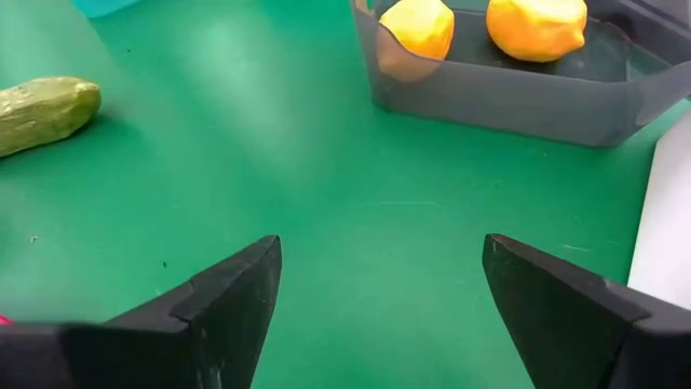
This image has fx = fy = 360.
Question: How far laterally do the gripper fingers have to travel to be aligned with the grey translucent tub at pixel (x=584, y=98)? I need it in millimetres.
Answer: 129 millimetres to the right

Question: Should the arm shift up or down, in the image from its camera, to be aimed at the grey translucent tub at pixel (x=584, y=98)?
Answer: up

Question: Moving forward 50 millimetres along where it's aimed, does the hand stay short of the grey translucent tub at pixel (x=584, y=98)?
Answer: yes

